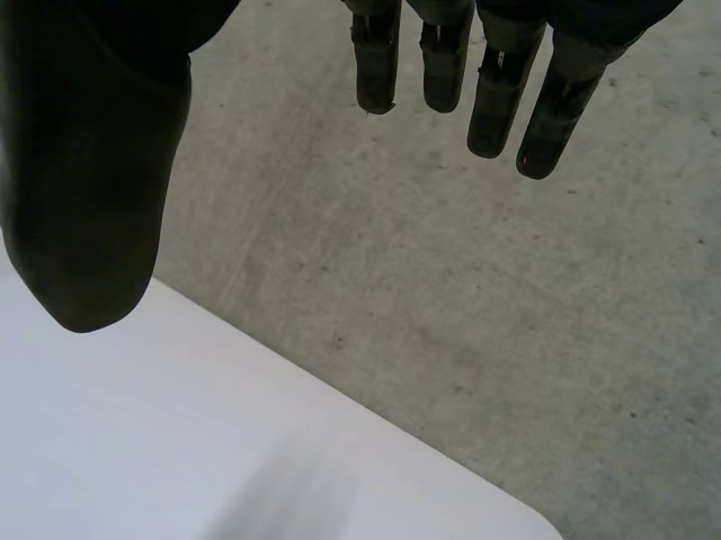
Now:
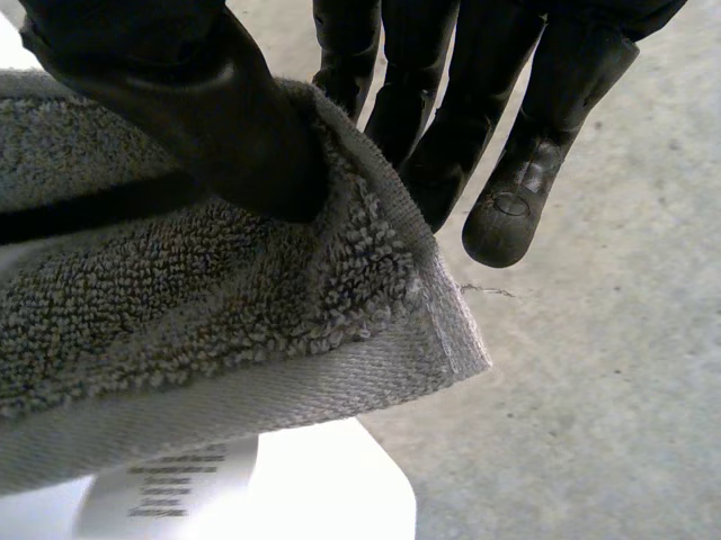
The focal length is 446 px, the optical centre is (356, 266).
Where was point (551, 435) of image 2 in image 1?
[689, 423]
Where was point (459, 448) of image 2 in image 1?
[589, 467]
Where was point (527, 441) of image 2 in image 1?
[664, 437]
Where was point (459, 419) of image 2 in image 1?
[577, 435]
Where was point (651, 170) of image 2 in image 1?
[689, 106]
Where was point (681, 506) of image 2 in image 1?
out of view
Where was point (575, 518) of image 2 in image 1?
out of view
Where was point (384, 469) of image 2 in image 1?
[518, 516]
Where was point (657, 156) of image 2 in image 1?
[690, 90]
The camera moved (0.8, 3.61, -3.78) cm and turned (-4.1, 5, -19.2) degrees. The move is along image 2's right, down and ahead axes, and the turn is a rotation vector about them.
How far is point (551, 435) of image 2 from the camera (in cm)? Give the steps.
Match in image 1: (689, 423)
Lens distortion: small
Without the rotation = (689, 423) rotated by (4.1, -5, 19.2) degrees = (566, 467)
Shift in y = 467 - 435 = 32 px
Pixels from centre = 467 - 266 = 201 px
Depth = (focal length * move down - pixels from centre * move ahead) / shift = (446 * 3.61 - 201 * (-3.78)) / 32 = (1610.06 - (-759.78)) / 32 = 2369.84 / 32 = 74.1 cm
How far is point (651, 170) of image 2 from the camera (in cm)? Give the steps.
Match in image 1: (689, 106)
Lens distortion: small
Without the rotation = (689, 106) rotated by (4.1, -5, 19.2) degrees = (675, 189)
Shift in x = 675 - 651 = 24 px
Pixels from centre = 675 - 356 = 319 px
Depth = (focal length * move right - pixels from centre * move ahead) / shift = (446 * 0.8 - 319 * (-3.78)) / 24 = (356.8 - (-1205.82)) / 24 = 1562.62 / 24 = 65.1 cm
